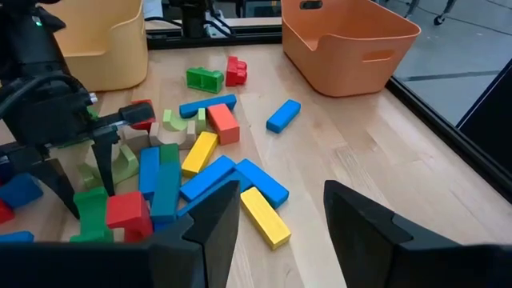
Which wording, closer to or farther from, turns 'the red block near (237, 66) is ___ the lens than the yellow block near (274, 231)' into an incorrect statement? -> closer to
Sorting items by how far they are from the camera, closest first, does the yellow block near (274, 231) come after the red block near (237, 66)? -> no
